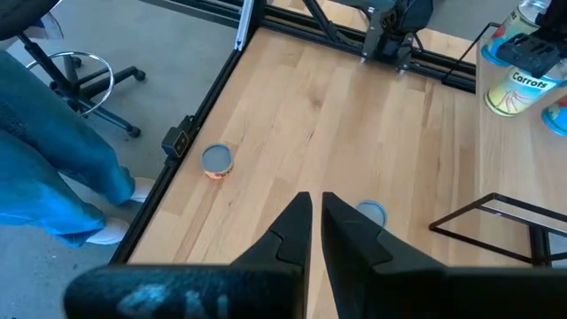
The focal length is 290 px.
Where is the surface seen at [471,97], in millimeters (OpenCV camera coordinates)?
(494, -157, 738)

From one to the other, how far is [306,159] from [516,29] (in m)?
0.461

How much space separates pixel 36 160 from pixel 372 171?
0.954 m

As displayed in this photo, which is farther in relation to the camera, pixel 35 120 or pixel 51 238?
pixel 51 238

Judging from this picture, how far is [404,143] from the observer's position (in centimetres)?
65.6

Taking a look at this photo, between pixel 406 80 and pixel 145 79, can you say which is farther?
pixel 145 79

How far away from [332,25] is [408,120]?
1.017 feet

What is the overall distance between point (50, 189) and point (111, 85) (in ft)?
2.558

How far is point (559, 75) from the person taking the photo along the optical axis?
1.454ft

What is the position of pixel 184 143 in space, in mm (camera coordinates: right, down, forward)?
(-199, -29, 584)

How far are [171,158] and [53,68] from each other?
1.222 metres

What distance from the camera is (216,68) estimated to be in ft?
5.847

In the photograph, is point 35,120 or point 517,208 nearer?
point 517,208

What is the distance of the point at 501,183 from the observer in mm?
454

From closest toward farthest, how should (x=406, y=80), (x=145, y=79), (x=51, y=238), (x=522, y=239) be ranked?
(x=522, y=239), (x=406, y=80), (x=51, y=238), (x=145, y=79)

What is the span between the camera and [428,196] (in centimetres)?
59.8

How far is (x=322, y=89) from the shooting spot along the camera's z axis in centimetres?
71.2

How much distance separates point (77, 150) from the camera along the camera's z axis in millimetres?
989

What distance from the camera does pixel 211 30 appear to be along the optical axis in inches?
76.34

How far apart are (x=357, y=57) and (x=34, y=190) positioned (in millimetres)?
1015

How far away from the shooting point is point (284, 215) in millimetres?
80

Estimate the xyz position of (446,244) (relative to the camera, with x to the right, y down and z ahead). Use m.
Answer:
(0.320, 0.169, 0.554)

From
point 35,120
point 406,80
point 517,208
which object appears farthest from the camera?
point 35,120
